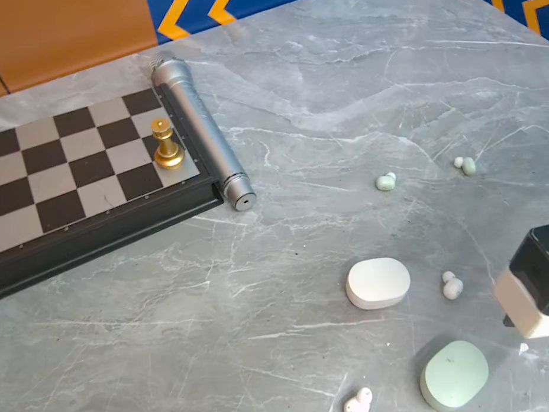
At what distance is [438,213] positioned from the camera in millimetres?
427

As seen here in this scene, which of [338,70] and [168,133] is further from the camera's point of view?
[338,70]

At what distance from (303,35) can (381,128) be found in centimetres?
21.5

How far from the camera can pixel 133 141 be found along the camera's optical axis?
44.3 centimetres

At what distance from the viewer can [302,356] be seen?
0.343m

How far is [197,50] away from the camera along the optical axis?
0.603 m

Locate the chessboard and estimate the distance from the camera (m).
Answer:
(6, 193), 0.405 m

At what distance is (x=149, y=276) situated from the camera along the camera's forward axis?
393mm

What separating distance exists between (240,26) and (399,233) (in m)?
0.409

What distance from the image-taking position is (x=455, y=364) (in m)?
0.309

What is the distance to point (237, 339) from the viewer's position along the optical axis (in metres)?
0.354

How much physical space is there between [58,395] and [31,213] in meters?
0.151

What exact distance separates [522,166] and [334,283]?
11.50 inches

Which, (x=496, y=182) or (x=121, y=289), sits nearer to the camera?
(x=121, y=289)

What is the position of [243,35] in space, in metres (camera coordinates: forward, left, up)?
(0.626, 0.043, 0.241)

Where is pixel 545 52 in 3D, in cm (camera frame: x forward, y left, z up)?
(60.6, -44.5, 23.5)

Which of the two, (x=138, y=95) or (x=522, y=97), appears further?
(x=522, y=97)

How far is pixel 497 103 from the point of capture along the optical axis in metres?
0.534
